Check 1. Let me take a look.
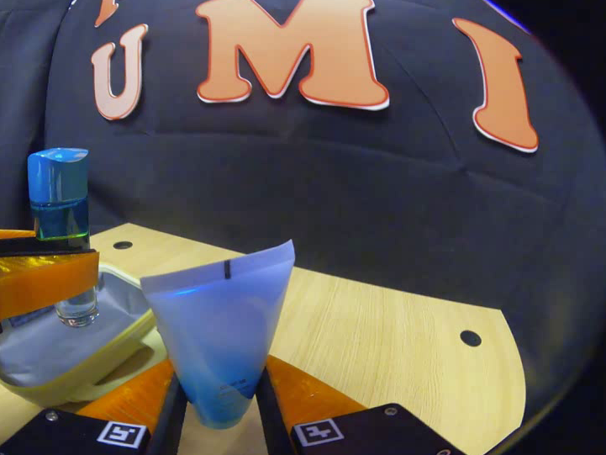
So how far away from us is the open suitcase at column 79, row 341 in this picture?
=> 252mm
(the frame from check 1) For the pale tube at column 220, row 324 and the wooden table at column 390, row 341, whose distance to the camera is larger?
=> the wooden table
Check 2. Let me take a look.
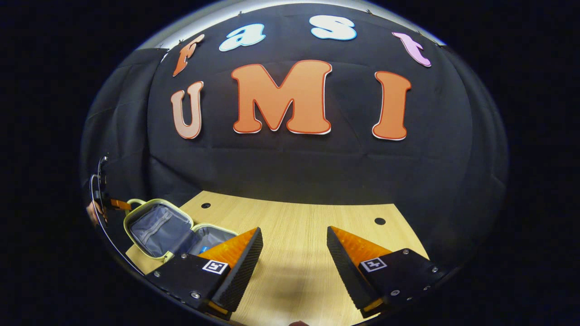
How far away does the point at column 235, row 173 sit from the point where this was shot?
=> 624mm
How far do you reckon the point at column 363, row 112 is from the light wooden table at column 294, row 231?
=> 546mm
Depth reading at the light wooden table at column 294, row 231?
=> 505mm
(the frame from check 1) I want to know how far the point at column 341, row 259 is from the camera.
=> 558mm
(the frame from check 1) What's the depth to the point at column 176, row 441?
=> 63mm
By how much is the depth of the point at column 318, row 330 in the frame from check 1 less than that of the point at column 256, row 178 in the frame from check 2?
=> 212mm
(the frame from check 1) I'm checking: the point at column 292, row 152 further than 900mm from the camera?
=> nope
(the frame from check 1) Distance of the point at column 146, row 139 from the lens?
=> 538mm
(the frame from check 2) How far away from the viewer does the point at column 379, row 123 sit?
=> 421mm
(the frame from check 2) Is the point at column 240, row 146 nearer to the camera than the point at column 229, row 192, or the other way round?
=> the point at column 240, row 146
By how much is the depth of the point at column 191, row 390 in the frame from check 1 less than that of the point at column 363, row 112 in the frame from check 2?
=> 325mm
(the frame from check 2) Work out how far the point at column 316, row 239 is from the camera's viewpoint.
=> 458mm
